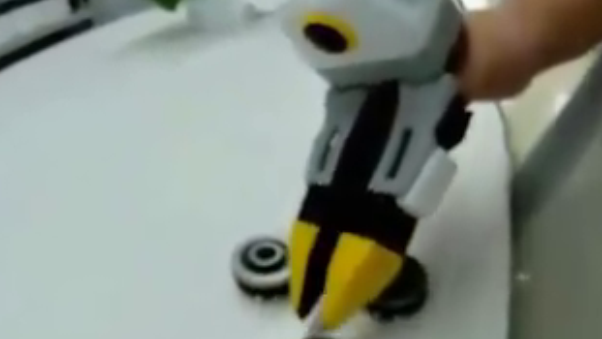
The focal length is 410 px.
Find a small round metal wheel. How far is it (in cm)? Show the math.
Pixel: (262, 258)
Edges: (261, 237), (261, 299)
Apparent span = 299 - 237 = 62 px
Actual span ≈ 3.8 cm
Distance from the camera = focal length · actual span / apparent span = 410 · 3.8 / 62 = 25.1 cm
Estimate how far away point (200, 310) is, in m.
0.230
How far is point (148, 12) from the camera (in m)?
1.217
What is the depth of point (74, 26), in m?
2.237
